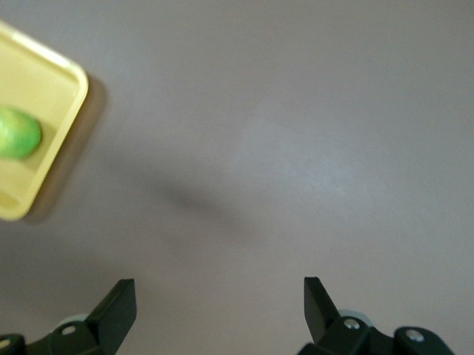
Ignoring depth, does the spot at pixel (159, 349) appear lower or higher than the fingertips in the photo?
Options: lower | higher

lower

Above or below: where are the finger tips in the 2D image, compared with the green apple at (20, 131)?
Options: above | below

below

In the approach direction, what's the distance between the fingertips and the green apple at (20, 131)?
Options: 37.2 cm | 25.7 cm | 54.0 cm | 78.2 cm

25.7 cm

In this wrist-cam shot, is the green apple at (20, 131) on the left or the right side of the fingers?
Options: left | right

left

